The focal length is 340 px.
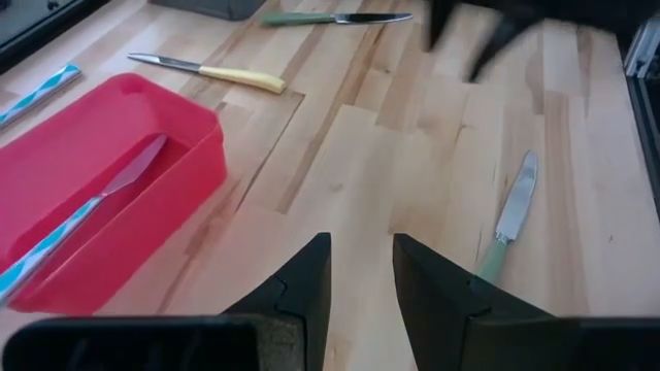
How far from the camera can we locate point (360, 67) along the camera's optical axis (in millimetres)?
418

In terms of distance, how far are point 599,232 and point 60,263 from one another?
0.424m

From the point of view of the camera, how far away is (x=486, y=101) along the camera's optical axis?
38.6cm

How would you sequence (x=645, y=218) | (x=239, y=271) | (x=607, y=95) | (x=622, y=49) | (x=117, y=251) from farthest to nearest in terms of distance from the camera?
(x=622, y=49), (x=607, y=95), (x=645, y=218), (x=239, y=271), (x=117, y=251)

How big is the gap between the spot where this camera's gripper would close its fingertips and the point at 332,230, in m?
0.181

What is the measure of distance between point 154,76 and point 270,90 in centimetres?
14.8

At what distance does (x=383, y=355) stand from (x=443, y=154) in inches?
7.89

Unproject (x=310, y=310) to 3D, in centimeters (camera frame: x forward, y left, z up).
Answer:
(6.2, 0.4, -2.3)

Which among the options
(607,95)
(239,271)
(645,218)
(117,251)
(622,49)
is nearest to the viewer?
(117,251)

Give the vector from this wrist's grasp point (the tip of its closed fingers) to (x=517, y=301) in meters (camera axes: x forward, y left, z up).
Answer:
(-0.046, -0.025, -0.003)

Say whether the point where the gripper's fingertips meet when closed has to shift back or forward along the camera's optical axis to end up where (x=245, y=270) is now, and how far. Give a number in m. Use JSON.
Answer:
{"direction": "forward", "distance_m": 0.159}

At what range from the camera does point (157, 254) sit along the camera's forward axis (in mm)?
276

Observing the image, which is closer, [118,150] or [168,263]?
[168,263]

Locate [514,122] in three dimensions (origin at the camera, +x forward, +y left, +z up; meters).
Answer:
(0.367, -0.200, 0.073)

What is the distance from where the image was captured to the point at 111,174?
1.047 ft

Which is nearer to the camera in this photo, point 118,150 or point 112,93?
point 112,93

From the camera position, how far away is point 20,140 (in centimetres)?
25.7

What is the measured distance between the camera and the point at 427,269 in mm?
78

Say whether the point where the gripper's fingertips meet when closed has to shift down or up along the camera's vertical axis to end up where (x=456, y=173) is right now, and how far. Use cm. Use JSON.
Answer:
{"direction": "up", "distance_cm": 3.4}

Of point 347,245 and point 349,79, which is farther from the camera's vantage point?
point 349,79

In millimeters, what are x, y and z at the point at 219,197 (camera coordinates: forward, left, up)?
(307, 105, -8)

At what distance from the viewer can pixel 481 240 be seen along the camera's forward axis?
0.285m

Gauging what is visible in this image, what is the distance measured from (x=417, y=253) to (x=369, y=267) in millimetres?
189

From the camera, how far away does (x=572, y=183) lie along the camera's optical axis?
320 mm

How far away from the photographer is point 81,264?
21.2cm

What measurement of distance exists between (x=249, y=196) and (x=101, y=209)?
0.119m

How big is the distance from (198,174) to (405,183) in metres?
0.185
